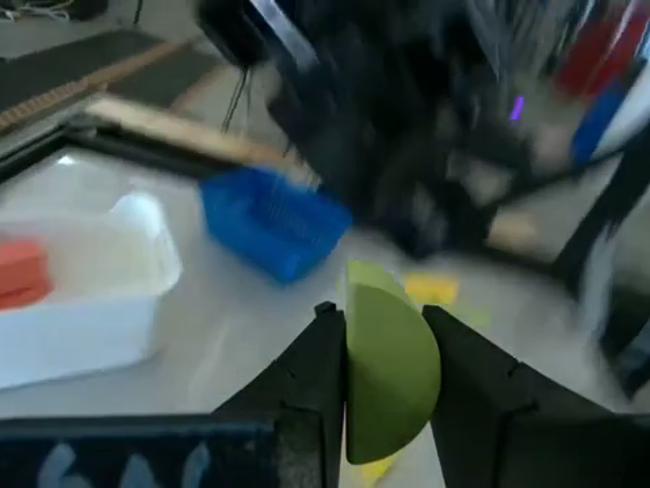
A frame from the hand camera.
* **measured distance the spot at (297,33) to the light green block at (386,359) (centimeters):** 17.3
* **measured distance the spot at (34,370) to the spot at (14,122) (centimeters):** 231.0
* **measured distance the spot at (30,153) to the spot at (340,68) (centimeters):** 48.9
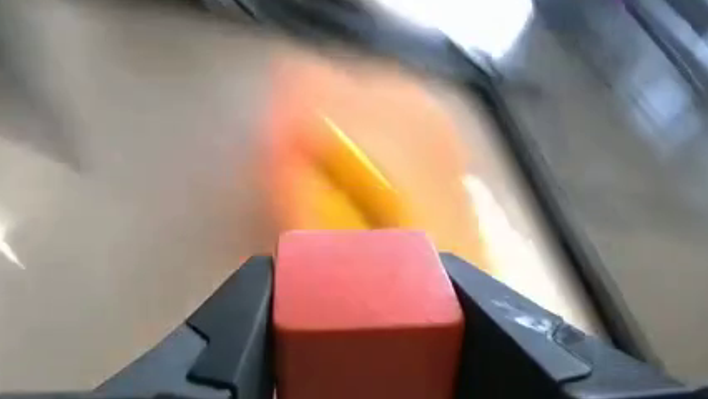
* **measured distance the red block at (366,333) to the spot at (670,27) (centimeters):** 340.5
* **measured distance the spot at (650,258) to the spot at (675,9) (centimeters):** 158.8
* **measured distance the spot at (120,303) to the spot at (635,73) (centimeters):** 319.1
